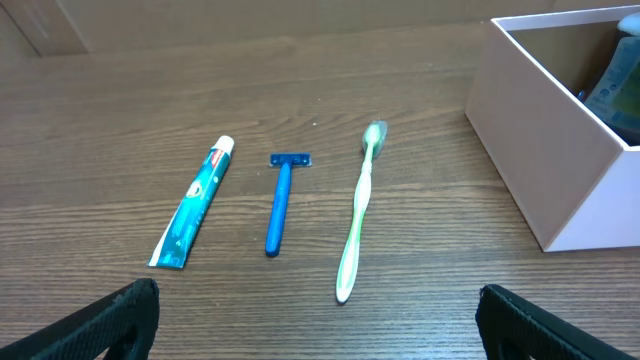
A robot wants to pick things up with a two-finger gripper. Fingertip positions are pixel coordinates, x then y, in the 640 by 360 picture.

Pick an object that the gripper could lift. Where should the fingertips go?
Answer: [[343, 182], [385, 178]]

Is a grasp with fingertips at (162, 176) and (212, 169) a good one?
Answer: No

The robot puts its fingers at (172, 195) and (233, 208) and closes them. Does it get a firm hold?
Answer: Yes

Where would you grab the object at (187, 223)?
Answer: [[182, 194], [226, 199]]

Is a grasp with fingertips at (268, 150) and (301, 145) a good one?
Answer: No

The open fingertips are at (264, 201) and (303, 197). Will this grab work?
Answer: Yes

